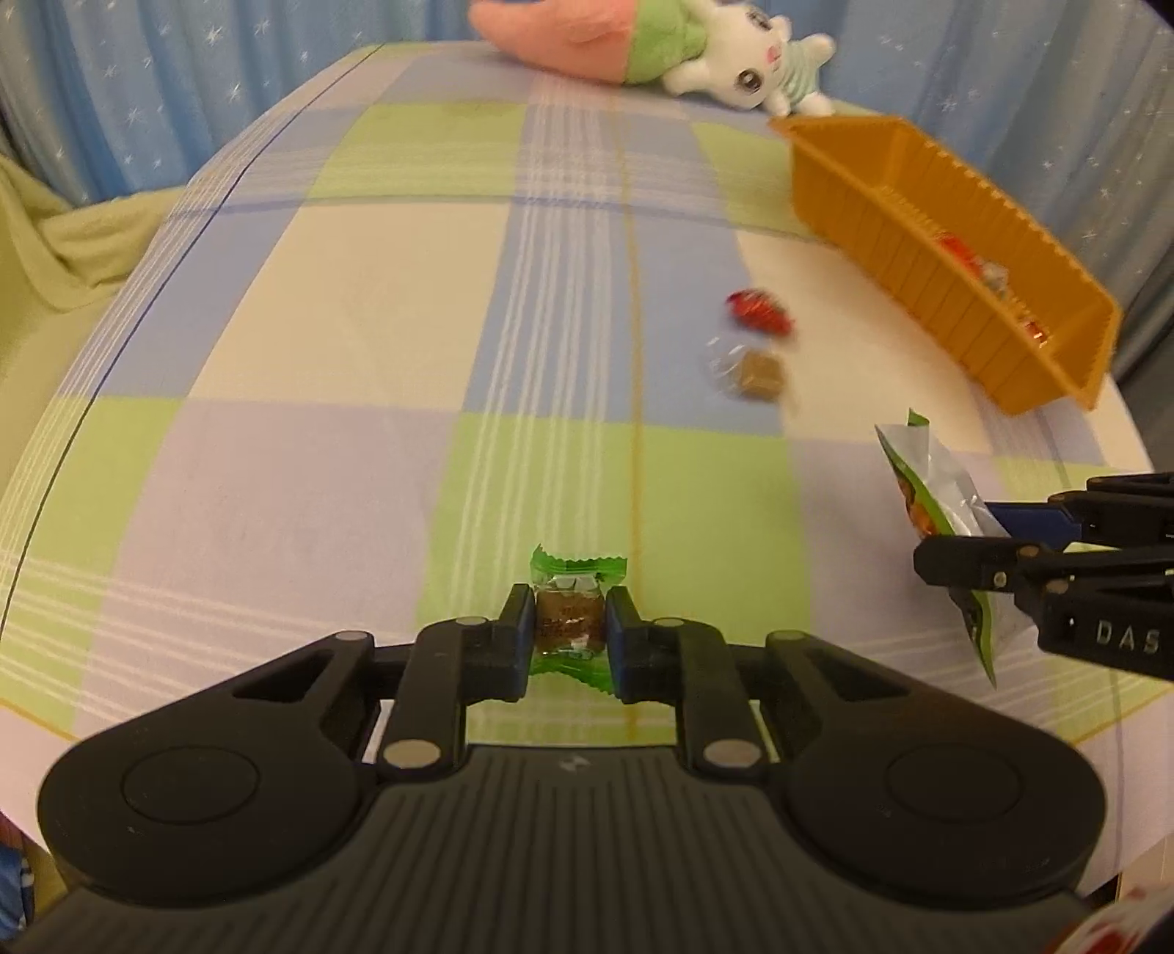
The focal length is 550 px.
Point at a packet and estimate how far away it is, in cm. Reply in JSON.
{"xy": [569, 588], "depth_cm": 15.4}
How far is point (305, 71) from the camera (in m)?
0.607
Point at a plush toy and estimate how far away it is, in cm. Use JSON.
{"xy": [739, 54], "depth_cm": 40.6}
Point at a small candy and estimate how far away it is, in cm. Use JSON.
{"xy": [756, 310], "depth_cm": 27.0}
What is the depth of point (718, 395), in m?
0.253
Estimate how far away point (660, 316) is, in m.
0.278
